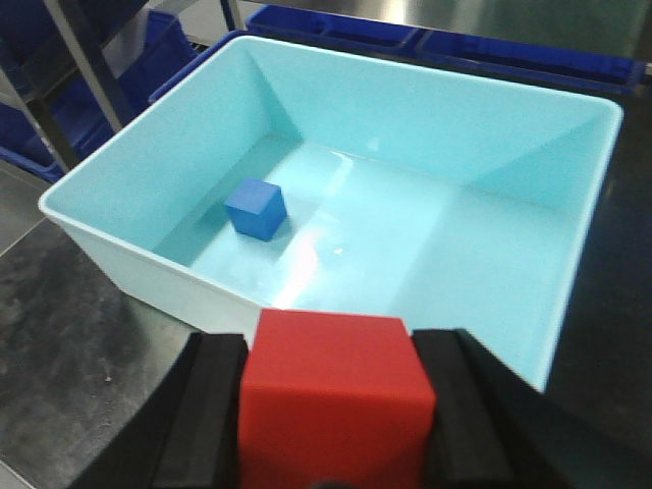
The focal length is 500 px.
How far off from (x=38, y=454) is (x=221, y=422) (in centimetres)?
33.0

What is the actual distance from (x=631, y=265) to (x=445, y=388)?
0.35m

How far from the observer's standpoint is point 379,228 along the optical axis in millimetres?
411

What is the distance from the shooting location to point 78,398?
36.1 cm

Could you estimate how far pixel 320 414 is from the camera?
88 millimetres

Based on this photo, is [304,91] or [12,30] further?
[12,30]

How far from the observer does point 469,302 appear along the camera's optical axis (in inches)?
13.87

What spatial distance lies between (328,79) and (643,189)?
0.920ft

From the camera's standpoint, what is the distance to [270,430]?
0.291ft

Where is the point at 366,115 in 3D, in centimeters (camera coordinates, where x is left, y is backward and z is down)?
(-3.6, -44.4, -9.9)

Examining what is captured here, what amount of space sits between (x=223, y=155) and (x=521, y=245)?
27.3 centimetres

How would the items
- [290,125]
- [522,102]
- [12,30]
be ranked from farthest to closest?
[12,30] > [290,125] > [522,102]

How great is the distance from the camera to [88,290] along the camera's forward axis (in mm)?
430

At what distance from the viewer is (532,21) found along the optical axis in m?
0.50

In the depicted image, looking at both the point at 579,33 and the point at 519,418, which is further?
the point at 579,33

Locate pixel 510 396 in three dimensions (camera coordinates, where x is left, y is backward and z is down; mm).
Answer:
(-31, -84, 28)

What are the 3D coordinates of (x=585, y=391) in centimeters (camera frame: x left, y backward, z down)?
(-16.3, -31.9, 10.3)

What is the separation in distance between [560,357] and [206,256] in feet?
0.89

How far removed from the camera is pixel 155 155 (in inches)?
16.02

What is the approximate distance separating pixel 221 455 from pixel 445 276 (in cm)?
31.1

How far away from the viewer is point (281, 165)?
1.593 ft

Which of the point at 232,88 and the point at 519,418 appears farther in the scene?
the point at 232,88

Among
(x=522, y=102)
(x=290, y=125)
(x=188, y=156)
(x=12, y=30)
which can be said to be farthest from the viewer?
(x=12, y=30)
